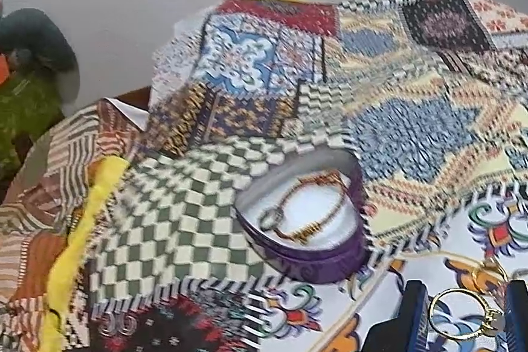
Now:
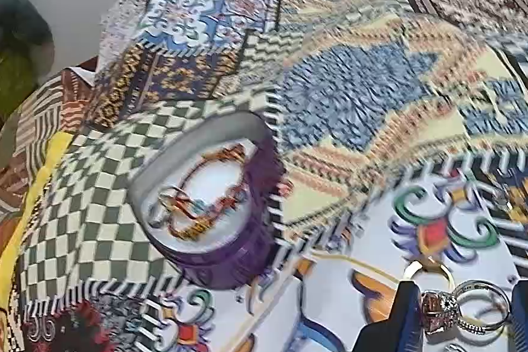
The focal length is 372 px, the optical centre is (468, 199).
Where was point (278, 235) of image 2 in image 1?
[369, 243]
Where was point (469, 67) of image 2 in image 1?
[506, 120]
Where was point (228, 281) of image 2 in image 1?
[332, 275]
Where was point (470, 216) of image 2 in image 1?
[523, 222]
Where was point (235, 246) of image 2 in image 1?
[343, 247]
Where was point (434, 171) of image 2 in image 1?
[494, 194]
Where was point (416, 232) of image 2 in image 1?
[488, 232]
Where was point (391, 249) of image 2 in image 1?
[472, 243]
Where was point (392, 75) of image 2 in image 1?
[445, 125]
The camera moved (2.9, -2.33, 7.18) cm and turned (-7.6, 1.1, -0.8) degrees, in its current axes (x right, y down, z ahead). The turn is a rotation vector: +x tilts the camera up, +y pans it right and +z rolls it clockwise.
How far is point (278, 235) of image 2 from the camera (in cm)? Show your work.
Same point in image 1: (369, 243)
Lens distortion: too large to triangulate
Depth ≈ 18.4 cm
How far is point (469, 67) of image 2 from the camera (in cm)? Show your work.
Same point in image 1: (506, 120)
Lens distortion: too large to triangulate
Depth ≈ 24.3 cm
